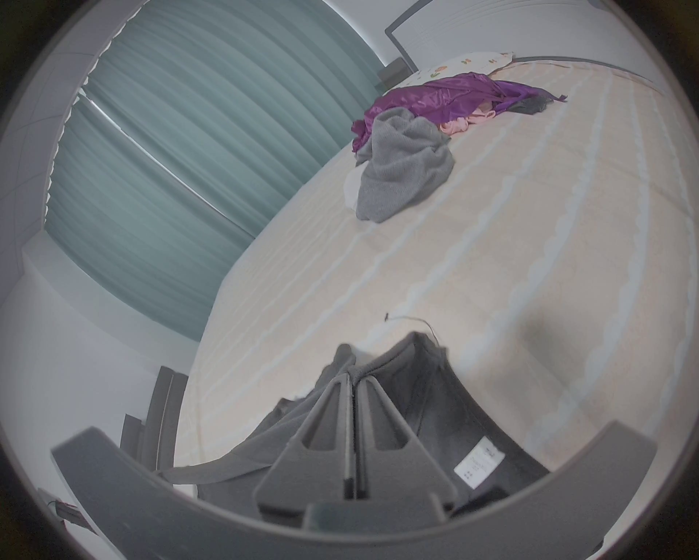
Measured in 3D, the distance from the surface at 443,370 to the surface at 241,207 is 63.2 in.
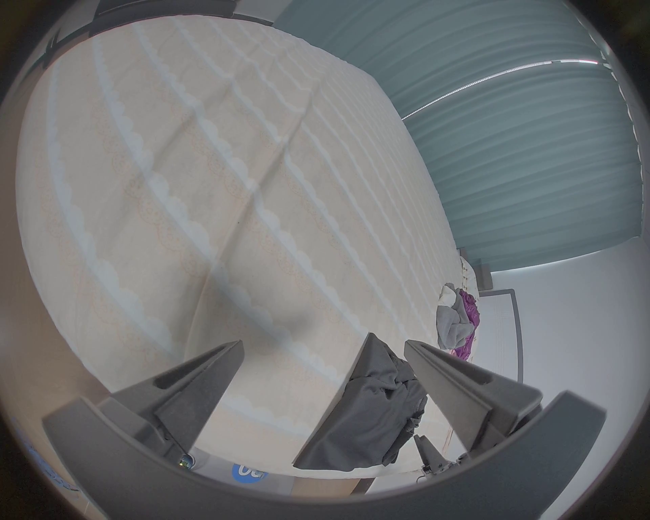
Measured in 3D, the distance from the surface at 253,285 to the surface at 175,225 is 3.3 in.
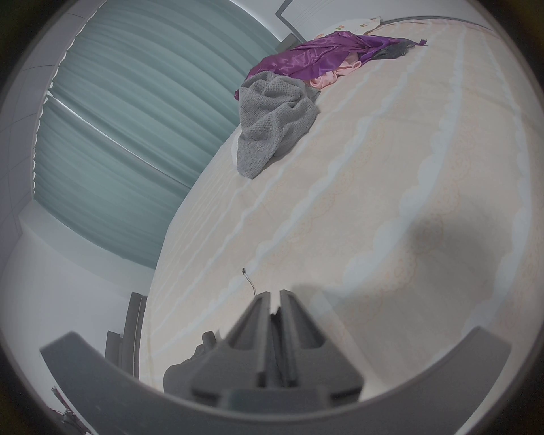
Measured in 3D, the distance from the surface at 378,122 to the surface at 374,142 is 1.3 in.
